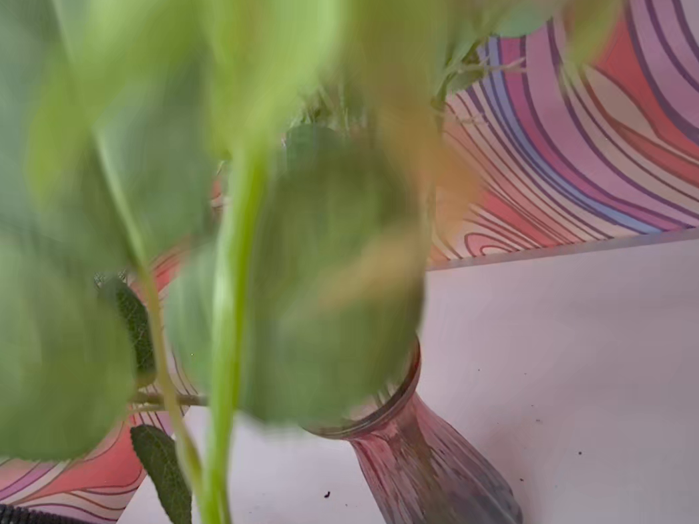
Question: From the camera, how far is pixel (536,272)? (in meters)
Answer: 0.627 m

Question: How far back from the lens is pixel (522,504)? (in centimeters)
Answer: 41.9 cm

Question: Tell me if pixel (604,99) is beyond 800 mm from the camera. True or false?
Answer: false

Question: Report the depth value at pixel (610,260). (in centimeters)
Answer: 59.0 cm

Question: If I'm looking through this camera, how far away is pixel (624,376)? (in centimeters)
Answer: 47.7 cm

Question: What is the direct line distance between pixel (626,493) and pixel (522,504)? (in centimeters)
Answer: 7.1 cm

